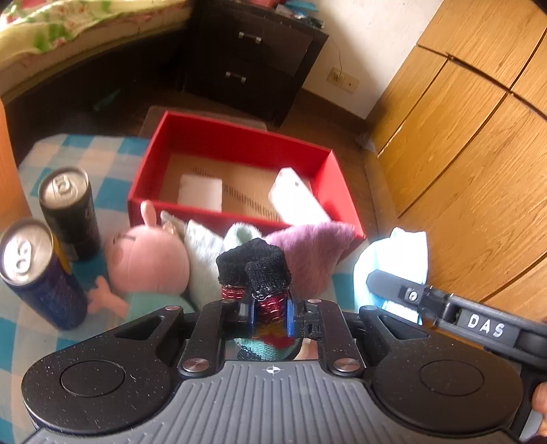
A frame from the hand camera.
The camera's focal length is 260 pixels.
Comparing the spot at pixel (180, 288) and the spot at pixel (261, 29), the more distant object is the spot at pixel (261, 29).
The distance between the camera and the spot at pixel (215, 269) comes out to 8.5 inches.
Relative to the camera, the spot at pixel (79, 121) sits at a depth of 19.4 inches.
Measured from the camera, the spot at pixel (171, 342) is 3.0 inches away.
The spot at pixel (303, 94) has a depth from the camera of 49.6 inches.
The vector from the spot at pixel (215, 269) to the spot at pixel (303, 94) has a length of 52.1 inches.
